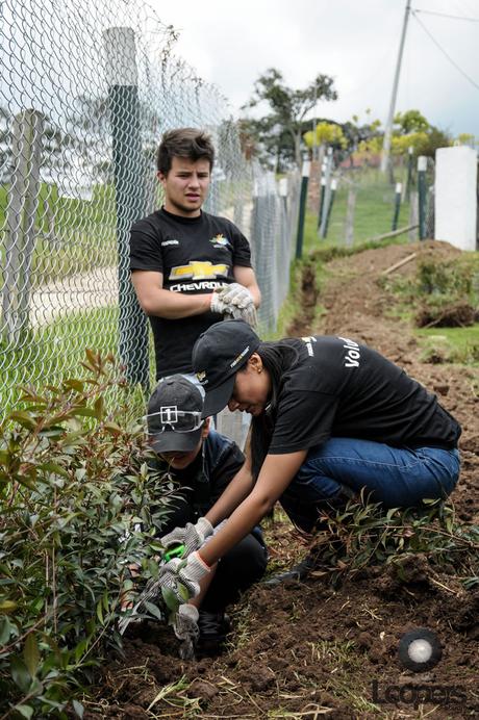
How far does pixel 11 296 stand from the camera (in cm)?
303

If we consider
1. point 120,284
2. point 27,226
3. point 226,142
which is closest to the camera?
point 27,226

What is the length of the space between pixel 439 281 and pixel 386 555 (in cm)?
979

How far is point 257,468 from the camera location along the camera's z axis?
3.39 meters

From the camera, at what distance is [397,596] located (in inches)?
123

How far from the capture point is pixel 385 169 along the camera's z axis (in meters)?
41.0

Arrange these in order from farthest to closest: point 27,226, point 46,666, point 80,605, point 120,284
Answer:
point 120,284 → point 27,226 → point 80,605 → point 46,666

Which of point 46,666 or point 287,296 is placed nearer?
point 46,666

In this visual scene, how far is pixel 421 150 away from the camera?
117 feet

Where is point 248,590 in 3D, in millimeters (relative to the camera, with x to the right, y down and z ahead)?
(35, 916, 3574)

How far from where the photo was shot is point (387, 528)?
3.15 m

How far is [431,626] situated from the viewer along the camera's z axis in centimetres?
293

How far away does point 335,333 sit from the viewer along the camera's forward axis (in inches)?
410

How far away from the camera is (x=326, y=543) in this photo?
11.0 ft

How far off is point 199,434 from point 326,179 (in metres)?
23.4

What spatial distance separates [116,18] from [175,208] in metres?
0.89

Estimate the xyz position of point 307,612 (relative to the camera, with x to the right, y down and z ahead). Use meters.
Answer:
(0.24, 0.90, 3.22)

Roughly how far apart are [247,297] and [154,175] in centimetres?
132

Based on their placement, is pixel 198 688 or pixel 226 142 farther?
pixel 226 142

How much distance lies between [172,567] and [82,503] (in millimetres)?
641

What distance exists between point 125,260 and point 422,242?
46.8ft

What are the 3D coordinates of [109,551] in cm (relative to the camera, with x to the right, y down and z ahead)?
(-35, 52, 246)

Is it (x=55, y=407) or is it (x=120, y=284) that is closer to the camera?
(x=55, y=407)
